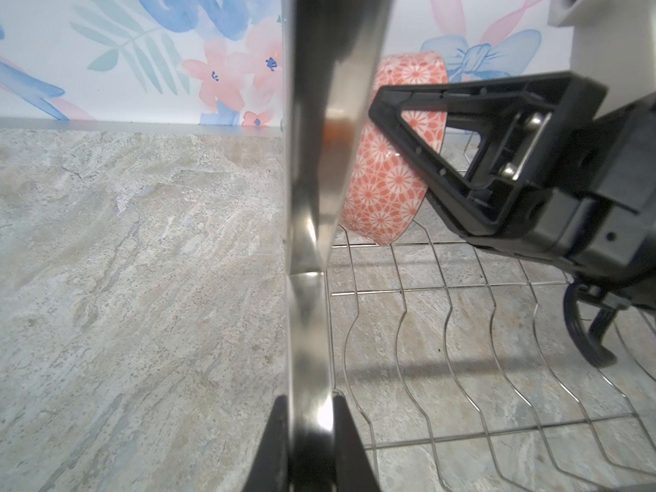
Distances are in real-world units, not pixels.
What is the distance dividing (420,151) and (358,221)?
0.162ft

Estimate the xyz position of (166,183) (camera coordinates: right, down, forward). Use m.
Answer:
(-0.170, -0.061, 0.285)

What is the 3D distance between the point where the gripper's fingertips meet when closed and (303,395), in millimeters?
29

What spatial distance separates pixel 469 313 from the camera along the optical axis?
0.253 m

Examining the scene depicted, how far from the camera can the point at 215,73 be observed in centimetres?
31.7

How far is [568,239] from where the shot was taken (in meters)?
0.108

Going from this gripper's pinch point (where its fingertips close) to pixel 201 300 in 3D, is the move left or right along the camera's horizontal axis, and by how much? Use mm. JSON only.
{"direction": "left", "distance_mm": 103}

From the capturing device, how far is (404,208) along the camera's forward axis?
15.7 cm

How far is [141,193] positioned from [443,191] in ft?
0.927

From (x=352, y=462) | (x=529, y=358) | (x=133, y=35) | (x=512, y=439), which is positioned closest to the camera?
(x=352, y=462)

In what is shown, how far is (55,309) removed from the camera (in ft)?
0.687

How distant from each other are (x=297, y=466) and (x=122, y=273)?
23.8 cm

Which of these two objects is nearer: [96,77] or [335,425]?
[335,425]

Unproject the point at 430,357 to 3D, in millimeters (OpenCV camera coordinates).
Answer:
(83, 86, 228)

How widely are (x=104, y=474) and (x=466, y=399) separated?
0.255 meters

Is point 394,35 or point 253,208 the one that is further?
point 394,35

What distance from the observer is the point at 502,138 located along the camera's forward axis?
0.134 metres

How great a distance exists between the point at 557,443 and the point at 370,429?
0.141 m

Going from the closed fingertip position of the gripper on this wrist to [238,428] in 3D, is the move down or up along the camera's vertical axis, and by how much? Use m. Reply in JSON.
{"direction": "down", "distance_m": 0.065}

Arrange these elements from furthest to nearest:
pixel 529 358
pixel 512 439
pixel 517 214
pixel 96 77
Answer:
pixel 96 77, pixel 529 358, pixel 512 439, pixel 517 214

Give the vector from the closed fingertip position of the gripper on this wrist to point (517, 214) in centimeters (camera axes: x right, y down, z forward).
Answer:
(8.5, -6.5, 2.8)

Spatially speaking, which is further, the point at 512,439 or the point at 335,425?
the point at 512,439

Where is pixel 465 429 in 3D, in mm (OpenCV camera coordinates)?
(101, 127, 205)

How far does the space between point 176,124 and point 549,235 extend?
39.5cm

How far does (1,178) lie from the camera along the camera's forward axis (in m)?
0.263

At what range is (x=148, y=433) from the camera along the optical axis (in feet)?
0.585

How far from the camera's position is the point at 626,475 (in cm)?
20.4
